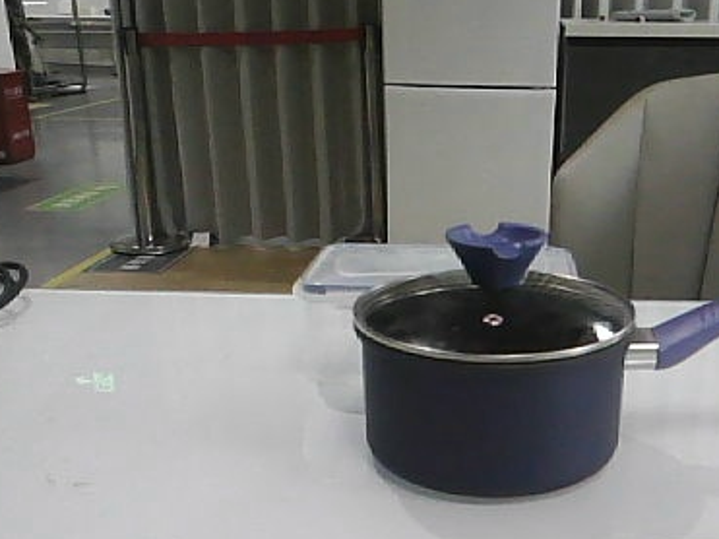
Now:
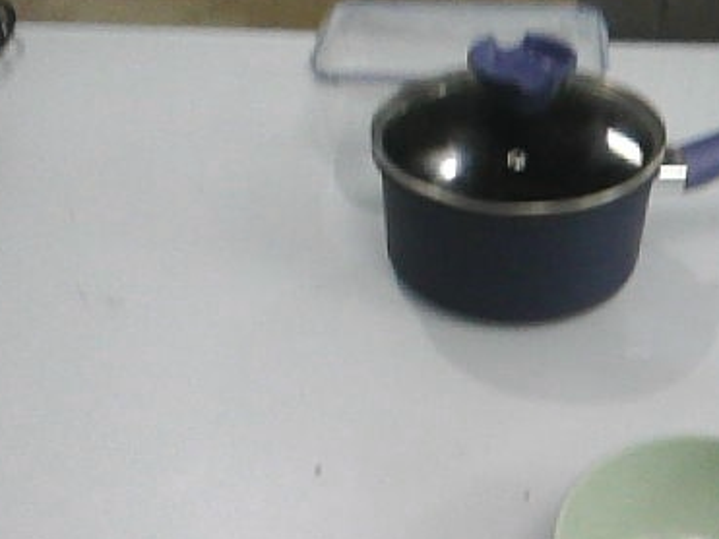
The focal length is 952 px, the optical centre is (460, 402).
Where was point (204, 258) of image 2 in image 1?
[179, 447]
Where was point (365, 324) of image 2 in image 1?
[340, 497]
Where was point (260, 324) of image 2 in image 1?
[231, 497]
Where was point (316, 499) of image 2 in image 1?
out of view
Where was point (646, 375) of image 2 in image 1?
[634, 537]
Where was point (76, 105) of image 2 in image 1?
[72, 341]
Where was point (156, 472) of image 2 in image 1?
out of view
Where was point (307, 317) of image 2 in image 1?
[280, 491]
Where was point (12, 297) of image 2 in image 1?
out of view
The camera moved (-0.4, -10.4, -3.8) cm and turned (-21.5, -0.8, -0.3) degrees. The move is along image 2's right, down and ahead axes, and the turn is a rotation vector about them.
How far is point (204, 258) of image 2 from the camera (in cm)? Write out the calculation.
Same point in image 1: (179, 447)
Lens distortion: small
With the camera's turn undone = (179, 447) rotated by (21.5, 0.8, 0.3) degrees = (179, 77)
Parallax in y = 77 − 258 = -181 px
Pixels from centre = 77 − 402 = -325 px
Depth = (focal length × move down − pixels from centre × move ahead) ÷ parallax = (952 × (-10.4) − (-325) × (-3.8)) ÷ (-181) = (-9900.8 − 1235) ÷ (-181) = -11135.8 ÷ (-181) = 61.5 cm
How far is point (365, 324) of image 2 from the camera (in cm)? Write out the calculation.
Same point in image 1: (340, 497)
Lens distortion: small
With the camera's turn undone = (340, 497) rotated by (21.5, 0.8, 0.3) degrees = (350, 132)
Parallax in y = 132 − 324 = -192 px
Pixels from centre = 132 − 402 = -270 px
Depth = (focal length × move down − pixels from centre × move ahead) ÷ parallax = (952 × (-10.4) − (-270) × (-3.8)) ÷ (-192) = (-9900.8 − 1026) ÷ (-192) = -10926.8 ÷ (-192) = 56.9 cm
